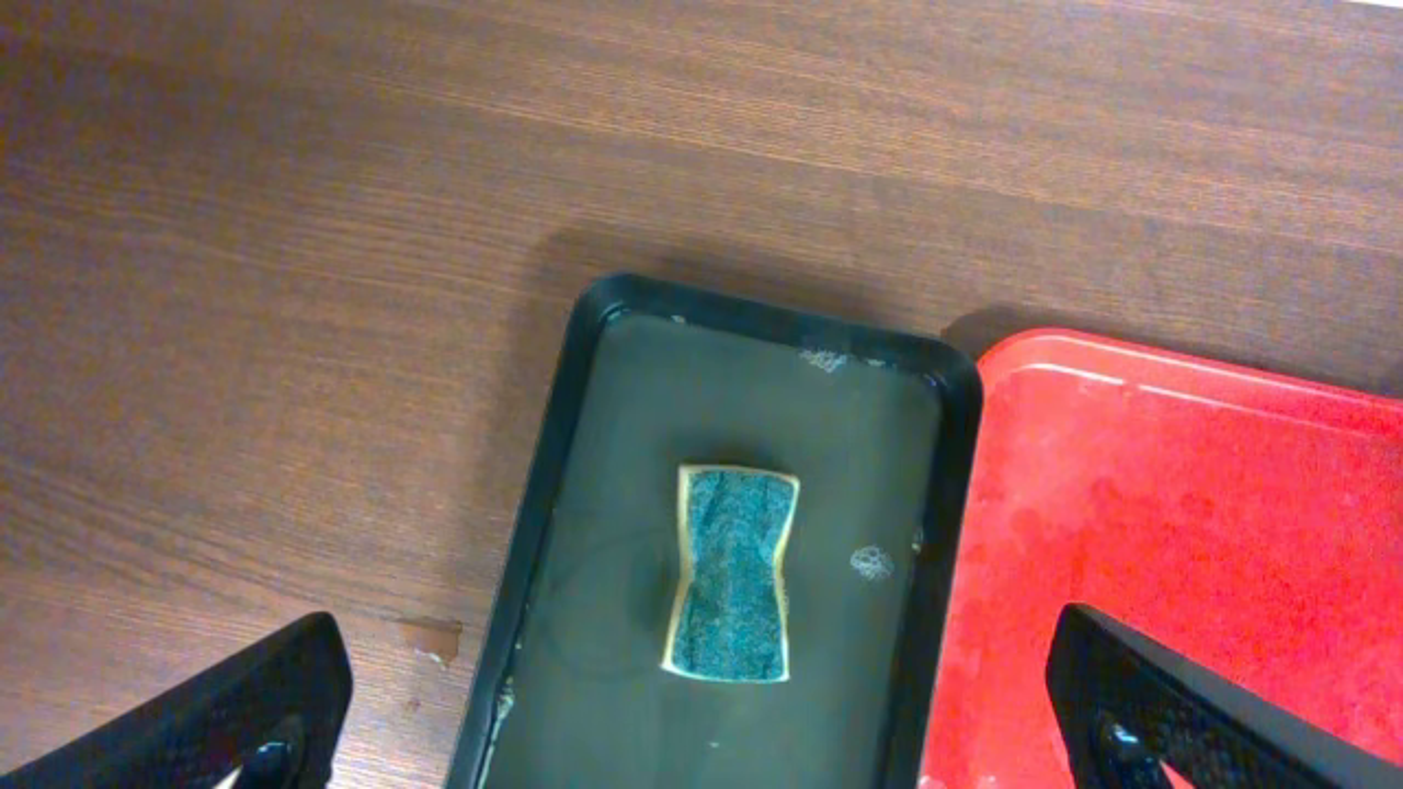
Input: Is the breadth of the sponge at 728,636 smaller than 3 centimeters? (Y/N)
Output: N.
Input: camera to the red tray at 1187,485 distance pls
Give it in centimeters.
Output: About 34.5 centimeters.
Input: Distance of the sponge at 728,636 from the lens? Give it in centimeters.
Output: About 30.6 centimeters.
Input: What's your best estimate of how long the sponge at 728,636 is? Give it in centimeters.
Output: About 9.2 centimeters.
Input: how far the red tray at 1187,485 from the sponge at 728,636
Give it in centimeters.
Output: About 23.7 centimeters.
